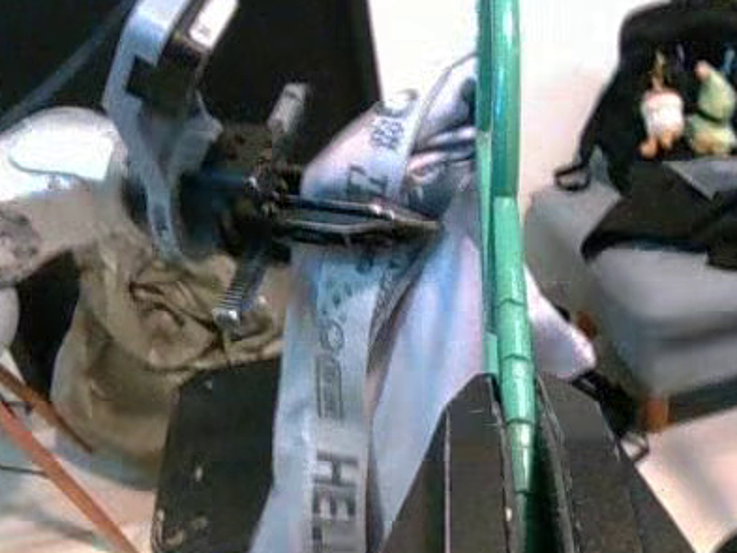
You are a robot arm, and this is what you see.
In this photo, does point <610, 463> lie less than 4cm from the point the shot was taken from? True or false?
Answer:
False
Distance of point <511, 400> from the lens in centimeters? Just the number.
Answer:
9.0
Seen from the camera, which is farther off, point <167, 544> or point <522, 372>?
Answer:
point <167, 544>
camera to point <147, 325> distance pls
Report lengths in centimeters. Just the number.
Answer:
117.4
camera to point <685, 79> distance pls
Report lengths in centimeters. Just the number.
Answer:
115.6
